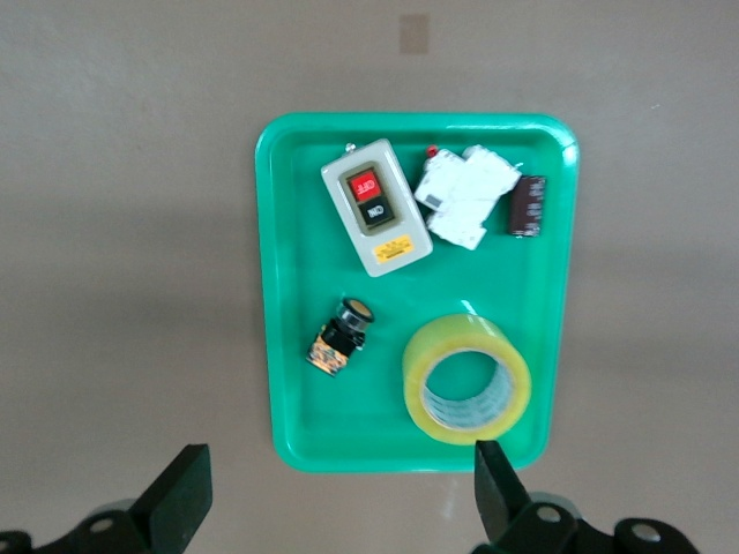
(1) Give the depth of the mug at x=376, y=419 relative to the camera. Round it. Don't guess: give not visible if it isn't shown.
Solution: not visible
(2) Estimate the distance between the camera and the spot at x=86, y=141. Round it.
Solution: 38 cm
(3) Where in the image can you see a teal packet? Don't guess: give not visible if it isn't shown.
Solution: not visible
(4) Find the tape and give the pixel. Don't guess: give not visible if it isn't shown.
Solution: x=465, y=380
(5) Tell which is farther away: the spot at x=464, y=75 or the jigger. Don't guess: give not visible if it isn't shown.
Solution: not visible
